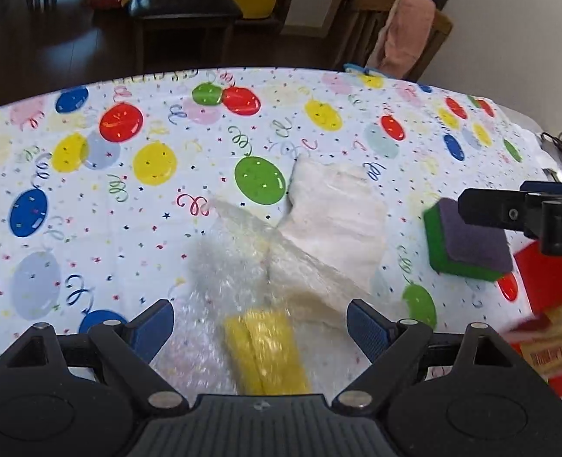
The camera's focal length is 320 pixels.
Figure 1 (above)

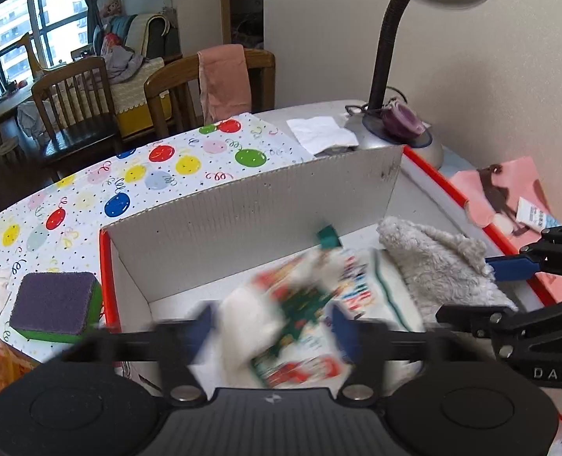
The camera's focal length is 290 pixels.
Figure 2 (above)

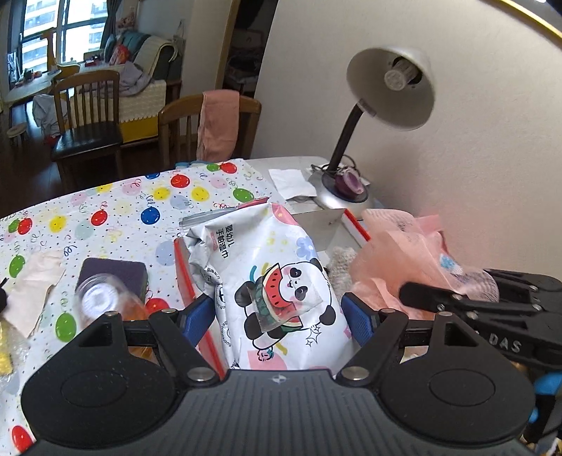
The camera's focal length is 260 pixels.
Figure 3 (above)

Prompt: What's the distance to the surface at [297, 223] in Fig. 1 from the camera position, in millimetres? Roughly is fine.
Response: 273

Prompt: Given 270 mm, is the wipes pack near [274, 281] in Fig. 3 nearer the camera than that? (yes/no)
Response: Yes.

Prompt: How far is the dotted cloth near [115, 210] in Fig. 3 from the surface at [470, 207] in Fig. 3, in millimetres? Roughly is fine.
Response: 805

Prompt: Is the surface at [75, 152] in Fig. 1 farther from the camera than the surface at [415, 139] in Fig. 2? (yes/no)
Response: No.

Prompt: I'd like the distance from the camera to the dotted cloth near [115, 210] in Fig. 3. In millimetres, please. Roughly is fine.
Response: 450

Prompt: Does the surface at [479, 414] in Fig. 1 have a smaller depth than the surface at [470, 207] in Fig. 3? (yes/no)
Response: Yes.

